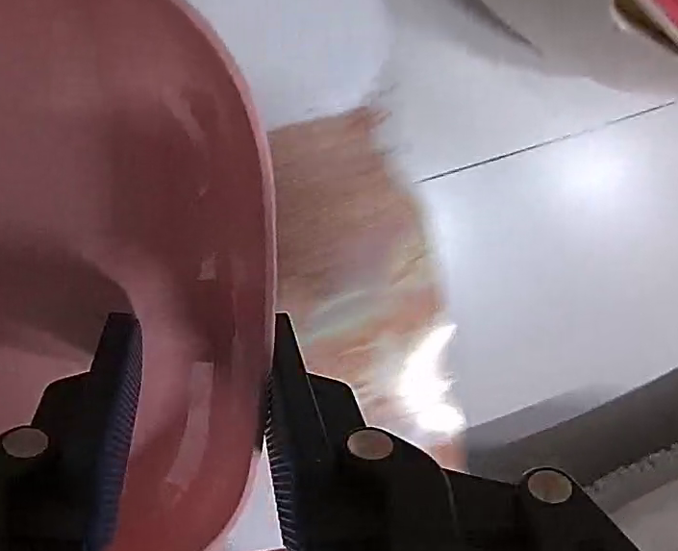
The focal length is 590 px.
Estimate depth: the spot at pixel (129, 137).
approximately 12.3 cm
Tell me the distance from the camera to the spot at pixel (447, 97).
approximately 57.3 cm
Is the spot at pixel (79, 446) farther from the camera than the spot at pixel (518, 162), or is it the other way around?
the spot at pixel (518, 162)
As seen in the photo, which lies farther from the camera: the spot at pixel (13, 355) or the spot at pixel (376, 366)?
the spot at pixel (376, 366)
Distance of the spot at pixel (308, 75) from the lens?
approximately 18.4 cm
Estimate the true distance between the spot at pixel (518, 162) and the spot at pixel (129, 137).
approximately 55.4 cm
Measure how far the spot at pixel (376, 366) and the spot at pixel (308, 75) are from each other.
approximately 10.5 cm
